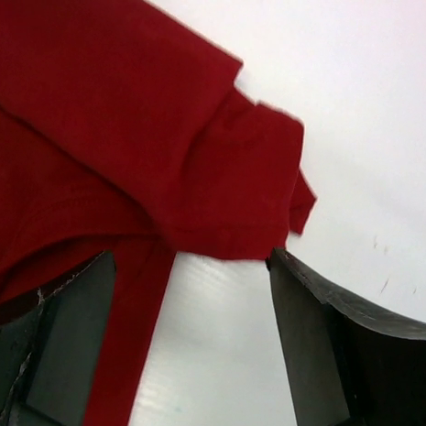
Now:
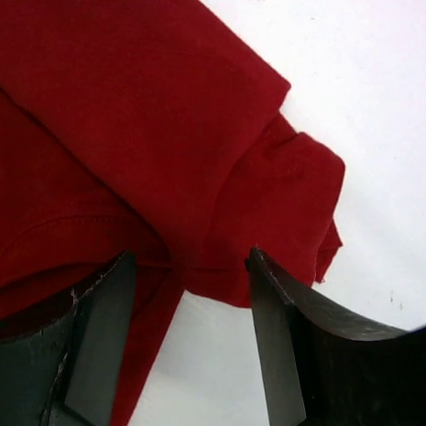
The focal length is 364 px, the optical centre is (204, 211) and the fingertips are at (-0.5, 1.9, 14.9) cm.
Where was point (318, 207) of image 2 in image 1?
[281, 164]
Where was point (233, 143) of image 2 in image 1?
[190, 117]
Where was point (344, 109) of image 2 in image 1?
[299, 73]
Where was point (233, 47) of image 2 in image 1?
[183, 37]
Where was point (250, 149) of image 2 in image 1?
[209, 123]
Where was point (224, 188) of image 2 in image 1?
[190, 157]
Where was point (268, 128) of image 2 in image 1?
[225, 102]
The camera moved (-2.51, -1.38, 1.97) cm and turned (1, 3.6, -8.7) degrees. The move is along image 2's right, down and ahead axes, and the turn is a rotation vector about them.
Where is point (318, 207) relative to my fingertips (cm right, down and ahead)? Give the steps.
In image 1: (281, 164)
Lens distortion: small
Without the rotation = (281, 164) rotated by (-1, -3.6, 8.7) degrees = (263, 181)
Shift in x = 263 − 318 = -55 px
Pixels from centre = 263 − 204 = 59 px
Depth = (focal length × move right − pixels from centre × move ahead) / shift = (364 × (-2.51) − 59 × 1.97) / (-55) = (-913.64 − 116.23) / (-55) = -1029.87 / (-55) = 18.7 cm
Right of the camera = (x − centre x) × depth / focal length = (318 − 204) × 18.7 / 364 = 5.9 cm
Down from the camera = (y − centre y) × depth / focal length = (207 − 211) × 18.7 / 364 = -0.2 cm
From the fingertips = (right, down, depth) − fingertips = (5.9, -0.2, 18.7) − (-0.5, 1.9, 14.9) = (6.4, -2.1, 3.8) cm
Between the fingers? no
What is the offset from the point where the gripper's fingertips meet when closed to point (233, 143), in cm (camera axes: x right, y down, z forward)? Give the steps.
In image 1: (190, 117)
Lens distortion: small
Without the rotation = (190, 117) rotated by (-1, -3.6, 8.7) degrees = (181, 121)
Shift in x = 181 − 233 = -52 px
Pixels from centre = 181 − 204 = -23 px
Depth = (focal length × move right − pixels from centre × move ahead) / shift = (364 × (-2.51) − (-23) × 1.97) / (-52) = (-913.64 − (-45.31)) / (-52) = -868.33 / (-52) = 16.7 cm
Right of the camera = (x − centre x) × depth / focal length = (233 − 204) × 16.7 / 364 = 1.3 cm
Down from the camera = (y − centre y) × depth / focal length = (143 − 211) × 16.7 / 364 = -3.1 cm
From the fingertips = (right, down, depth) − fingertips = (1.3, -3.1, 16.7) − (-0.5, 1.9, 14.9) = (1.8, -5.0, 1.8) cm
Between the fingers? no
